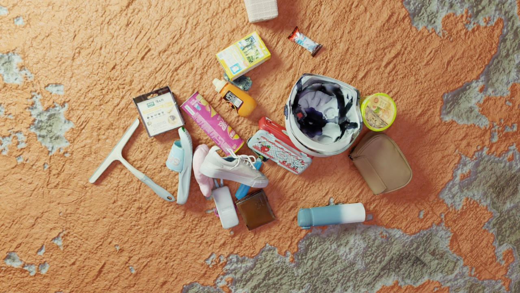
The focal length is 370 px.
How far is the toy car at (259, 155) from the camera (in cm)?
116.7
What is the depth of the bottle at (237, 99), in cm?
111.9
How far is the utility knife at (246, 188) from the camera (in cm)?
119.6
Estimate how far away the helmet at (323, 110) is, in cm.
110.3
